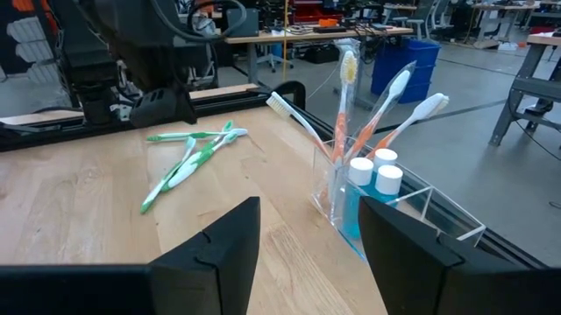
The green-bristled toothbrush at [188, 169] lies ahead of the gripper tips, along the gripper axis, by 306mm.
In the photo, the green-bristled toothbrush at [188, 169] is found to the left of the gripper.
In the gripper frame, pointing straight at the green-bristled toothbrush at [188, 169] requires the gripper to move down.
